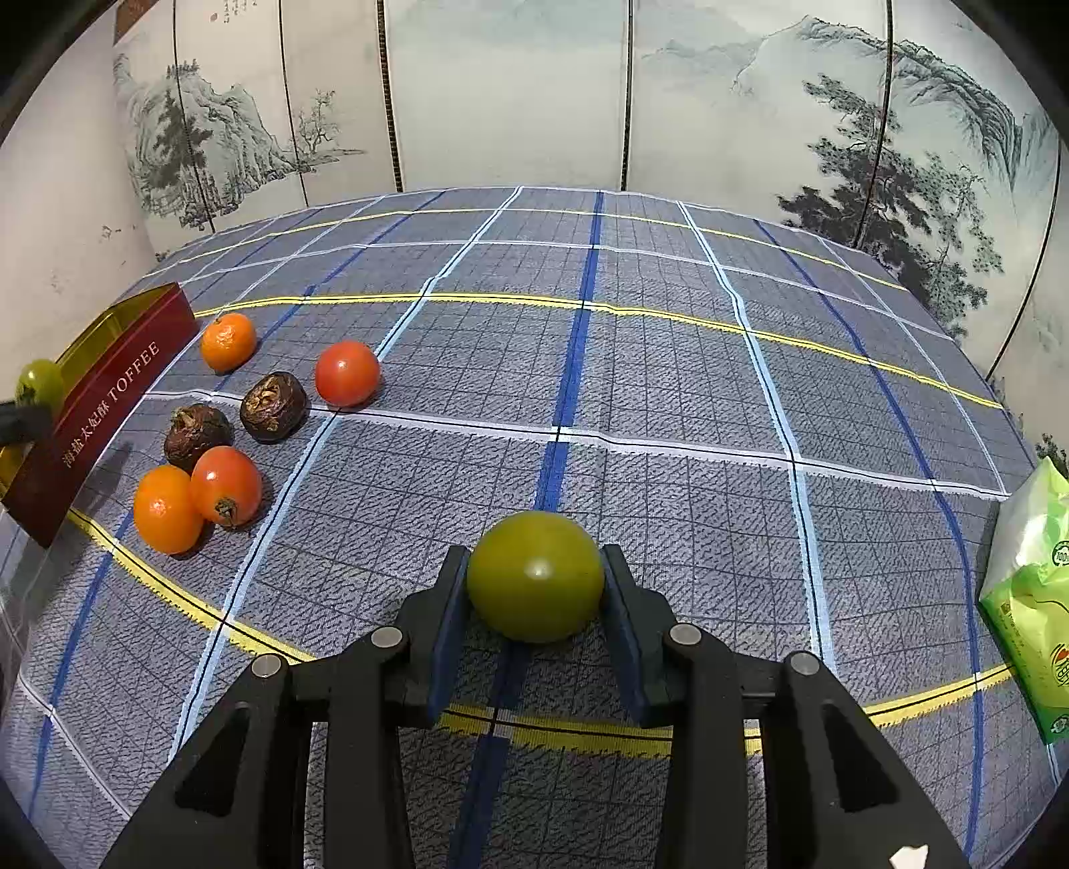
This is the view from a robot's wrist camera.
1. If the wrinkled dark brown fruit @ (276, 406) and the green fruit @ (536, 577) are sorted by x with reverse=True, which ends up last, the green fruit @ (536, 577) or the wrinkled dark brown fruit @ (276, 406)?
the wrinkled dark brown fruit
2. If the wrinkled dark brown fruit @ (276, 406) were moved to exactly where the green fruit @ (536, 577) is, would it look bigger in the photo?
yes
3. If the photo were mistakenly rotated 180 degrees and then flipped left-to-right, which side of centre would the small red tomato @ (347, 369) be on, right or left?
left
4. A box must be placed so both the wrinkled dark brown fruit @ (276, 406) and the green fruit @ (536, 577) are to its right in the image. Which one should it sit just beside, the wrinkled dark brown fruit @ (276, 406) or the green fruit @ (536, 577)?
the wrinkled dark brown fruit
5. In top-left-origin pixel coordinates, is the y of the wrinkled dark brown fruit @ (276, 406) minus the y of the green fruit @ (536, 577) positive or negative?
negative
